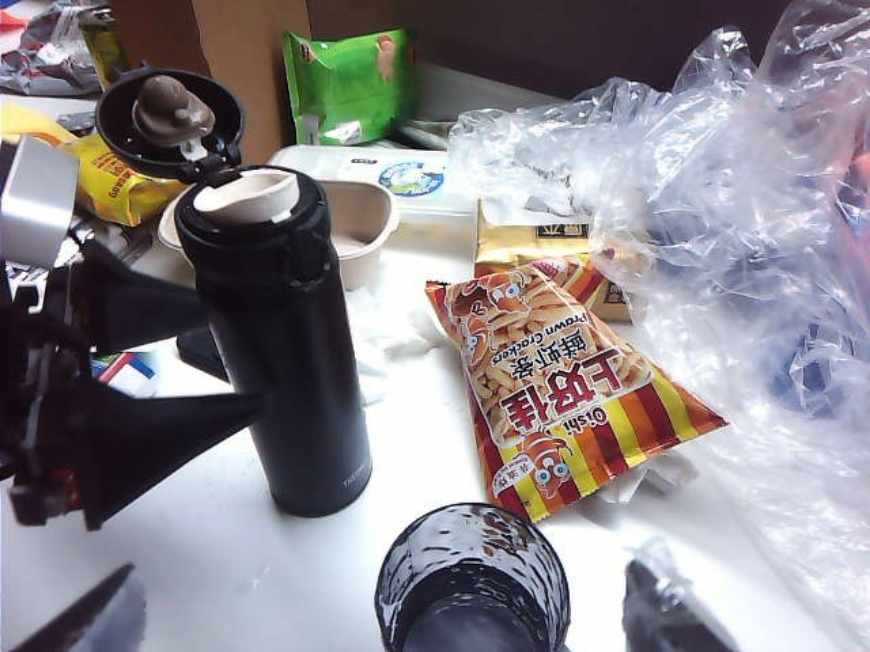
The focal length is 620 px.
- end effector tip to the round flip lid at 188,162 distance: 232 mm
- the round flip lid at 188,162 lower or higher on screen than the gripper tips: higher
